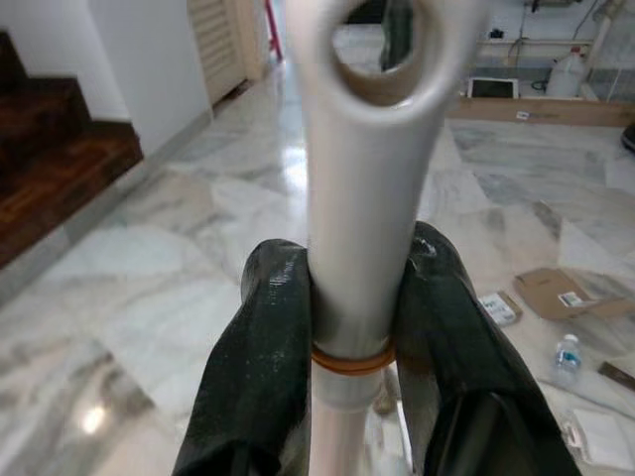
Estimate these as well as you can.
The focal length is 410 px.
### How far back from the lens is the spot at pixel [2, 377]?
1.025m

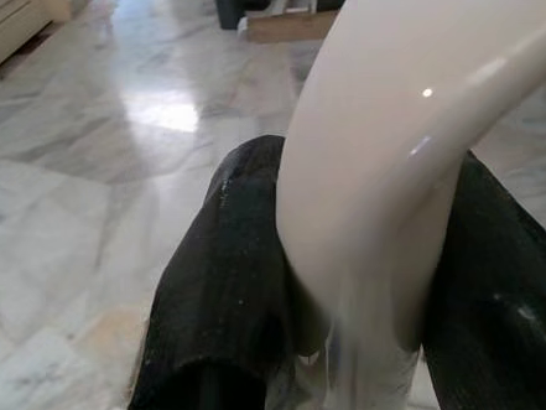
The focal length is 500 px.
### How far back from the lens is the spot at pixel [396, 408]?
0.099m

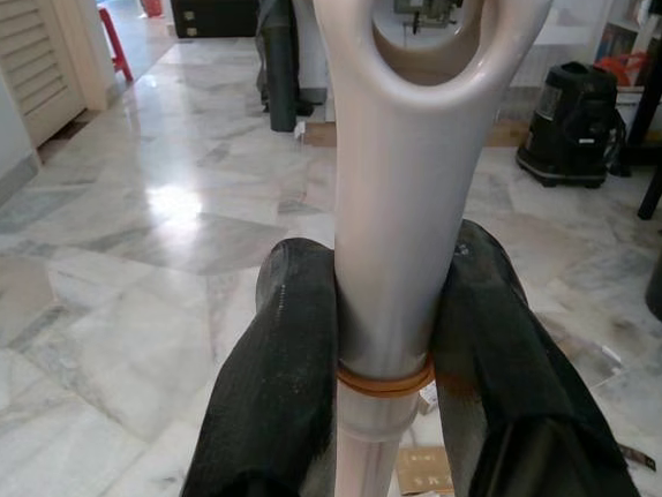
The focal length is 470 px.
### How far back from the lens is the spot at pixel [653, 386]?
1.018m

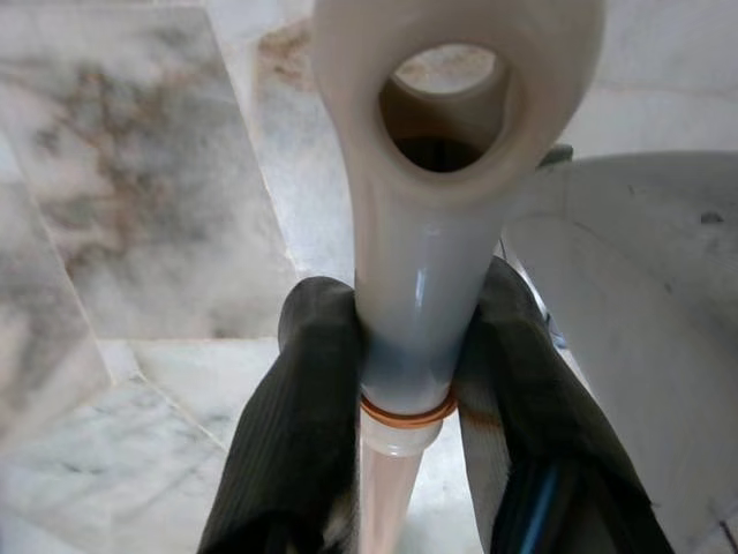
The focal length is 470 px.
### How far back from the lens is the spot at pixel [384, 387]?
0.088m

